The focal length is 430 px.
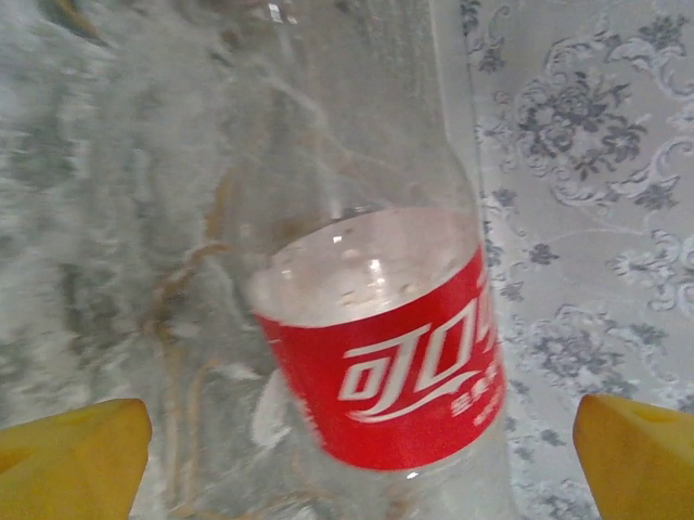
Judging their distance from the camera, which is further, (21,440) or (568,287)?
(568,287)

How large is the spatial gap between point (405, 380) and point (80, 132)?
0.094 metres

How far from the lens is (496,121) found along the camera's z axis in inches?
7.69

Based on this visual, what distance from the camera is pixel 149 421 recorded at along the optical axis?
0.313ft

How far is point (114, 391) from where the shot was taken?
0.112 meters

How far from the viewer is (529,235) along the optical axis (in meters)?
0.205

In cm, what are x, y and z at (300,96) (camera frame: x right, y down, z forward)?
(-1.6, -5.0, 13.0)

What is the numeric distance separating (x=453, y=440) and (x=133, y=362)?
0.281 ft

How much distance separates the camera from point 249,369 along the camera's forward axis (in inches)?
5.33

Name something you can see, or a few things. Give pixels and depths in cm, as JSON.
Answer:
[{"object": "red label", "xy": [401, 379], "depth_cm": 9.1}]

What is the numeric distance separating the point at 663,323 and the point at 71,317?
20.7cm

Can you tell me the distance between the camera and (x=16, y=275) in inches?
3.76

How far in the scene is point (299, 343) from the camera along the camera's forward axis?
9.2 centimetres

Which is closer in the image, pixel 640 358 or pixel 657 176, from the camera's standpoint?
pixel 657 176

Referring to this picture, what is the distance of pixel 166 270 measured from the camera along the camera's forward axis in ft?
0.378

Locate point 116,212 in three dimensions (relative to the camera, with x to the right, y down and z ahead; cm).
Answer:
(-5.9, -1.2, 10.6)

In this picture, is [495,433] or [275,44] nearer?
[275,44]

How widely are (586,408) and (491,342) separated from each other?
2.5cm
